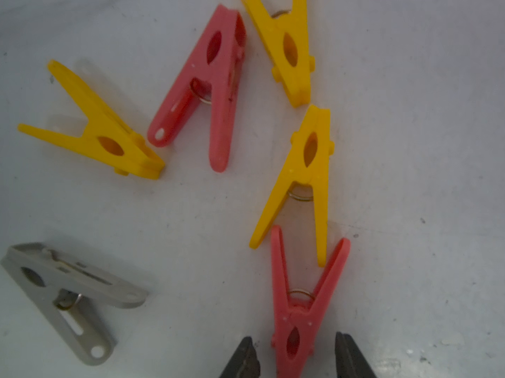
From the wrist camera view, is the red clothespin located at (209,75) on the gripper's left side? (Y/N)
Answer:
Y
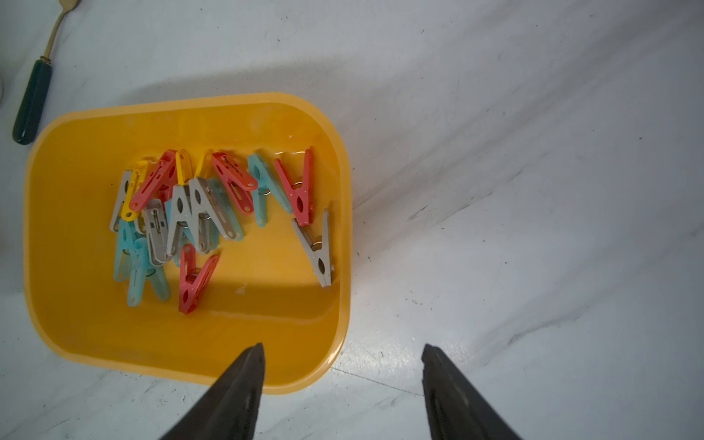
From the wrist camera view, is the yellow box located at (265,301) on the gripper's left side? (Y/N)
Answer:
Y
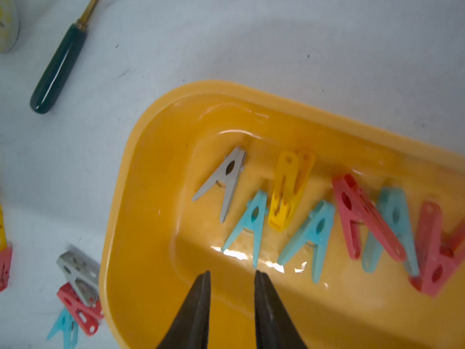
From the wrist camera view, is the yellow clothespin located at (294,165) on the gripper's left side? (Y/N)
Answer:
N
